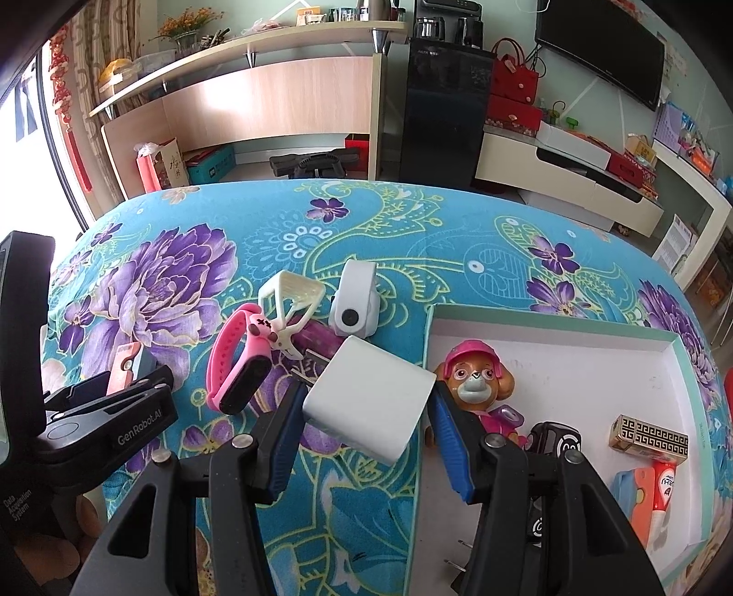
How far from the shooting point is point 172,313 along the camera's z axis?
20.1cm

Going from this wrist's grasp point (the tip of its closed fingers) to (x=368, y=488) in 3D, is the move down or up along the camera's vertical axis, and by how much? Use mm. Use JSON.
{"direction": "down", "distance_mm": 57}

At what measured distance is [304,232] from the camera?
0.256 m

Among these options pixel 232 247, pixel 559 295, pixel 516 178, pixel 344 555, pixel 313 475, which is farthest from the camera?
pixel 516 178

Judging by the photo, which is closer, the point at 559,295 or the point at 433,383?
the point at 433,383

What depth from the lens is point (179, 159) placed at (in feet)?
3.296

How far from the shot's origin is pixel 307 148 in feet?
4.483

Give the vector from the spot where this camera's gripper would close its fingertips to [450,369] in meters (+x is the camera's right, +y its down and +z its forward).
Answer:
(0.046, -0.007, 0.018)

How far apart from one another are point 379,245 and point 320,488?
198 mm

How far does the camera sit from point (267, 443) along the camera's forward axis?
75mm

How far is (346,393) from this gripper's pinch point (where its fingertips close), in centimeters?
2.7

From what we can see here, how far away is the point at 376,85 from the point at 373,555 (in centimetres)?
94.4

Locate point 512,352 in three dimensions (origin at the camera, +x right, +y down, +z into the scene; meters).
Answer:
(0.106, 0.027, 0.181)

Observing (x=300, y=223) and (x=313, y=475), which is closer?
(x=313, y=475)

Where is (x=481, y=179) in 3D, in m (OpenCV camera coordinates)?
(0.562, -0.657, 1.161)

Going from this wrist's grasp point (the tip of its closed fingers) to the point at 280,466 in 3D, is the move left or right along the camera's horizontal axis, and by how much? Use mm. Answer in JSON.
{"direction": "left", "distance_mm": 26}

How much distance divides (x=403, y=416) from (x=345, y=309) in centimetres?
7.9

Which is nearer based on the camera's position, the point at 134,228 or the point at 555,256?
the point at 555,256

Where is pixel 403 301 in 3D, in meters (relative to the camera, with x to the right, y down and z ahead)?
(0.029, -0.011, 0.212)

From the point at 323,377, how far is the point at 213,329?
0.129m

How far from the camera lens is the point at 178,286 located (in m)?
0.220

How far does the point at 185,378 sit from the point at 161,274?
0.135m

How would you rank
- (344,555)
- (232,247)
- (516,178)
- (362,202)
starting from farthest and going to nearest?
(516,178), (362,202), (232,247), (344,555)

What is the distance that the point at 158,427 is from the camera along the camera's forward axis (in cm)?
10.4

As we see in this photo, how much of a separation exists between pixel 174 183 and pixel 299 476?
145.9cm

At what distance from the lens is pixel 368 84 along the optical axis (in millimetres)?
922

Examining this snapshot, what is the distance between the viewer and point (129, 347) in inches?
6.27
